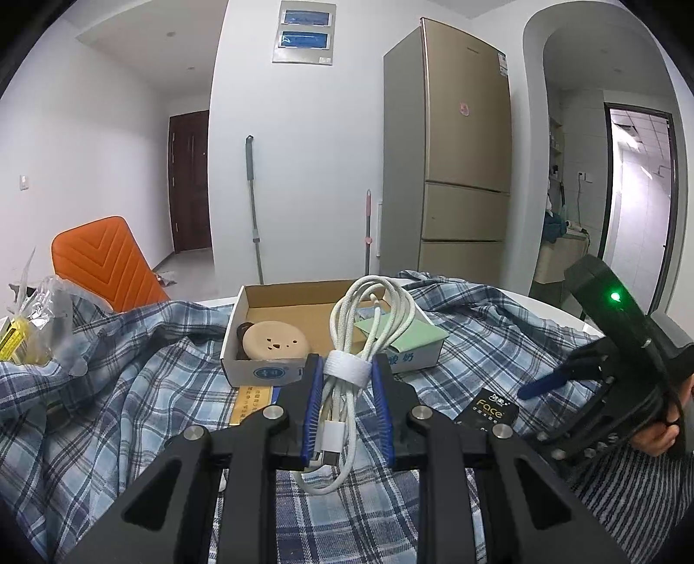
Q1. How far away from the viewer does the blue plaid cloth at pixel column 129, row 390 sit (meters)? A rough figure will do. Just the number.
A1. 0.19

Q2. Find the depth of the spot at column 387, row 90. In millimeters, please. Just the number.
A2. 1142

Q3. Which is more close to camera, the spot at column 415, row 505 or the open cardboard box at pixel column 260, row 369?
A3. spot at column 415, row 505

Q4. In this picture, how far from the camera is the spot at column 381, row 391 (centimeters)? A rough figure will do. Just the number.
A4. 9

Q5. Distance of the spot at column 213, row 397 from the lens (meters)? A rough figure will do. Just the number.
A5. 0.24

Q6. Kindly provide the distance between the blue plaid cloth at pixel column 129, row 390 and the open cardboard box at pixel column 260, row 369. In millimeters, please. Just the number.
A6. 151

